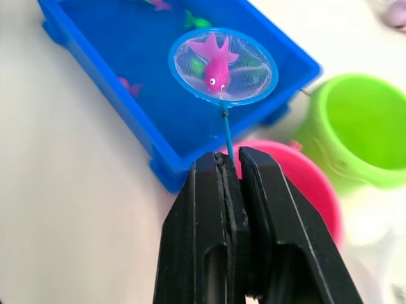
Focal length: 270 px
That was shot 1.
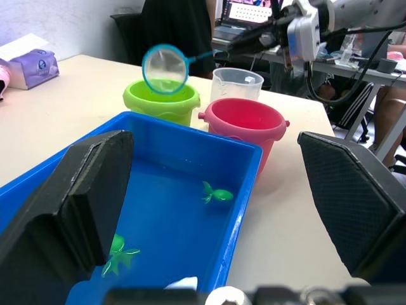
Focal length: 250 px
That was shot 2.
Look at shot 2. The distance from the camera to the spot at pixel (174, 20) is 91.0 centimetres.
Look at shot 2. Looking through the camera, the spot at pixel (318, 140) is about 8.4 centimetres away.
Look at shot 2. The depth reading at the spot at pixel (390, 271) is 5.9 centimetres.
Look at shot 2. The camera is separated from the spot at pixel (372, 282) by 6.4 centimetres.
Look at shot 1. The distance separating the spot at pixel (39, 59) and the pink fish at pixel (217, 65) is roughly 23.6 centimetres.
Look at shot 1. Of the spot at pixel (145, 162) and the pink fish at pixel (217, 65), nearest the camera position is the pink fish at pixel (217, 65).
